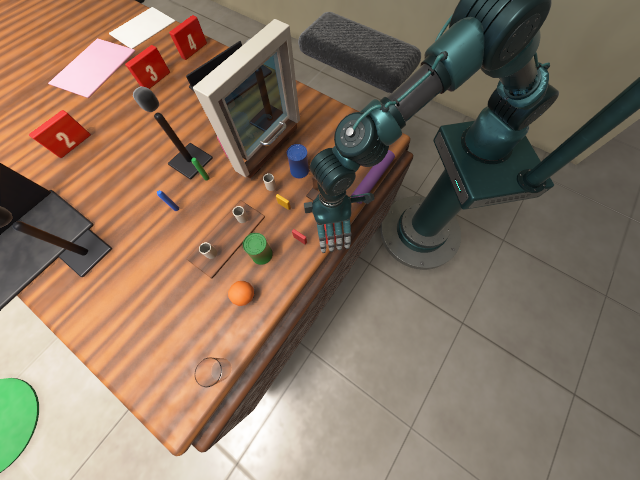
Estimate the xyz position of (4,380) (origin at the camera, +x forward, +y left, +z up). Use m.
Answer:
(1.421, 1.657, -0.738)

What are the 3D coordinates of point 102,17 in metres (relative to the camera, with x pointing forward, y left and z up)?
(1.338, 1.076, 1.101)

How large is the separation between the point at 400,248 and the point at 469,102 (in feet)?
4.127

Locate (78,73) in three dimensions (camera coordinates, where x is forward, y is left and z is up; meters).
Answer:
(1.180, 1.053, 0.726)

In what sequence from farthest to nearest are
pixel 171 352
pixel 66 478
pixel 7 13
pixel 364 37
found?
pixel 7 13
pixel 66 478
pixel 364 37
pixel 171 352

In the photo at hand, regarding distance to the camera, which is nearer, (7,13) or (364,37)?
(364,37)

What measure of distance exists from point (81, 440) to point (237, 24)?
3234 mm

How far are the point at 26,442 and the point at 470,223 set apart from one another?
2654 mm

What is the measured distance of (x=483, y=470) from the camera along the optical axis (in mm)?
1254

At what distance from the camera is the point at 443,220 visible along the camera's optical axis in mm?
1343

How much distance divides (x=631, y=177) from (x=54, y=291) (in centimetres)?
313.2

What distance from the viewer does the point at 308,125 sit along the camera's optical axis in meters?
1.057

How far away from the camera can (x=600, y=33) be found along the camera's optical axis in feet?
4.369

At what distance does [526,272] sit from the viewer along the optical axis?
1.595 meters

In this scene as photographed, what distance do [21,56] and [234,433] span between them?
2.028 m

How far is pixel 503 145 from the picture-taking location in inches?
33.59

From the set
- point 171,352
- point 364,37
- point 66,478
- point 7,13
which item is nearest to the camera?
point 171,352

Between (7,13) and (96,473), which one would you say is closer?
(96,473)

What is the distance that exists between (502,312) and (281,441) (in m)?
1.351

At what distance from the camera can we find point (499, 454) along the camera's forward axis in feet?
4.184

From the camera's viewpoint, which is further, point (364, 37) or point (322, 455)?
point (322, 455)

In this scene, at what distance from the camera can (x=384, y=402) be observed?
53.65 inches

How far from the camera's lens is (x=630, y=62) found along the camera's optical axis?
134.8 cm
